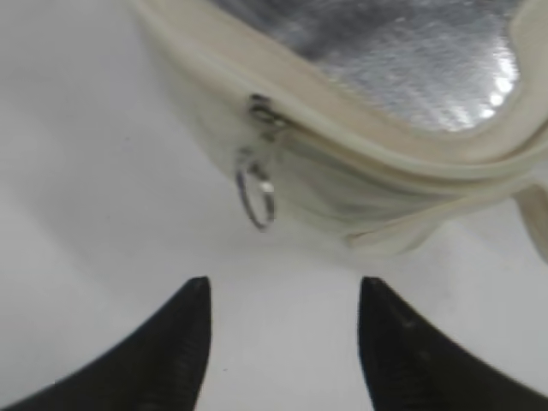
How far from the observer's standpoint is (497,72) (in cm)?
11.6

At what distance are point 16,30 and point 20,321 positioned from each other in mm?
199

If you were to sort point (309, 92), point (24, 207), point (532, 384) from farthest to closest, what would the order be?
point (24, 207) → point (532, 384) → point (309, 92)

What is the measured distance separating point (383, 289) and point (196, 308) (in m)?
0.047

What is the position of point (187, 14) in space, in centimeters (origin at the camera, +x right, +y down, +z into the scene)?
(-2.4, -4.8, 11.6)

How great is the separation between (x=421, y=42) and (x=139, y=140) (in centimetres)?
19.0

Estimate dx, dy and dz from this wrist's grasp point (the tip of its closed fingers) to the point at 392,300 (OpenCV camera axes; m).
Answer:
(0.026, -0.009, -0.018)

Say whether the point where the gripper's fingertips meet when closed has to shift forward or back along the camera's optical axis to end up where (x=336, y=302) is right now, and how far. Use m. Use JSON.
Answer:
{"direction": "forward", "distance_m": 0.101}

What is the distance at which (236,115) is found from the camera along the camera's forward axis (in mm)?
119

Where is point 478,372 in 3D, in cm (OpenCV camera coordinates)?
(3.5, 3.1, 7.4)

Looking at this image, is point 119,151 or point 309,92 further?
point 119,151

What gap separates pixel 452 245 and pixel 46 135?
249 mm

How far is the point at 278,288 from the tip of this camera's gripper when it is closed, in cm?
10.7

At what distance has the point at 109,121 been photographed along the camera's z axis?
26.7 cm

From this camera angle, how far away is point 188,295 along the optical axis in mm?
103

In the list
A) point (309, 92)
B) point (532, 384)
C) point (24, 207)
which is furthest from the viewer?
point (24, 207)

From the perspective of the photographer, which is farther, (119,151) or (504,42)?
(119,151)

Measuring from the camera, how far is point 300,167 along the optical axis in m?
0.128

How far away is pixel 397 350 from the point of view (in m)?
0.087

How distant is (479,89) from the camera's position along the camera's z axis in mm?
113

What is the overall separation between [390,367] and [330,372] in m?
0.128

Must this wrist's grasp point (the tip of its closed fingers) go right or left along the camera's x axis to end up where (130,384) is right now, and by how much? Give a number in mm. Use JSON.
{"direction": "left", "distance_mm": 26}

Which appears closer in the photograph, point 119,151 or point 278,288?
point 278,288

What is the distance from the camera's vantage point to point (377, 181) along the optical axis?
0.370 feet

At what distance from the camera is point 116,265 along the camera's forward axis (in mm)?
235

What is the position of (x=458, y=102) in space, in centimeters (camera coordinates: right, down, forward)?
(4.9, -2.4, 11.2)

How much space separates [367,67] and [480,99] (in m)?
0.031
